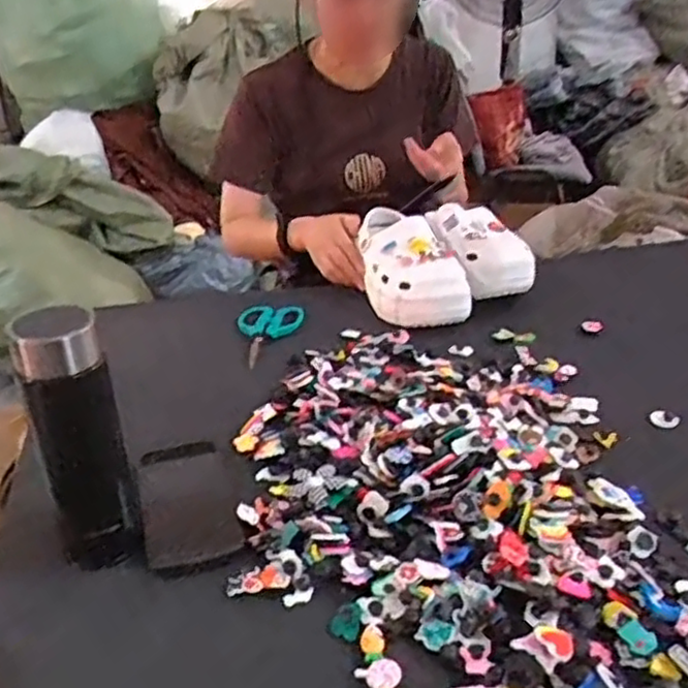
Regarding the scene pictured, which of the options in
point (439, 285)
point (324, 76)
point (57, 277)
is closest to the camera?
point (439, 285)

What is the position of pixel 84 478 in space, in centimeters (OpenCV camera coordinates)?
(-20.1, 10.4, 57.0)

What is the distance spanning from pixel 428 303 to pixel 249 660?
50.6 cm

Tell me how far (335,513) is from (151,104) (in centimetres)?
219.3

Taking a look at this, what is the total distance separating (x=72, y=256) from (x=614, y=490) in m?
2.091

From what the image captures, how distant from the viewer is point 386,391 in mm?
768

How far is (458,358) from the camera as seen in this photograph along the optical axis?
853 millimetres

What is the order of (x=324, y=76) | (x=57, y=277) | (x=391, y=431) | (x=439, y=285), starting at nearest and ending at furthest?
(x=391, y=431) < (x=439, y=285) < (x=324, y=76) < (x=57, y=277)

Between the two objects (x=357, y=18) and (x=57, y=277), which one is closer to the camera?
(x=357, y=18)

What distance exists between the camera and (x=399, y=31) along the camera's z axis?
1100 mm

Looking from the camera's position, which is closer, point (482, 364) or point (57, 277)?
point (482, 364)

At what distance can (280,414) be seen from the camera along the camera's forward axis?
746 millimetres

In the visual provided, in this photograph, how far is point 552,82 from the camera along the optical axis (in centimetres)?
269.1

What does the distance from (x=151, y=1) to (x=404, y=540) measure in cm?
231.6

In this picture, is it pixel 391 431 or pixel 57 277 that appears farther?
pixel 57 277

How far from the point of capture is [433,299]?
90.7 centimetres

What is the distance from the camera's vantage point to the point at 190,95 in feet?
7.673

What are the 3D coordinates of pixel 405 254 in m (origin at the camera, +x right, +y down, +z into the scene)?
(0.078, -0.113, 0.930)

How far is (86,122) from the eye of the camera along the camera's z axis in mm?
2495

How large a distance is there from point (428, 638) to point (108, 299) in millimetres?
2114

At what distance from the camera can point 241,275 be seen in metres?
2.433

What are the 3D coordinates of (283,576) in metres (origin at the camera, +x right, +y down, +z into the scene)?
(-0.046, 0.179, 0.565)

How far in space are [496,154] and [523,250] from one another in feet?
5.130
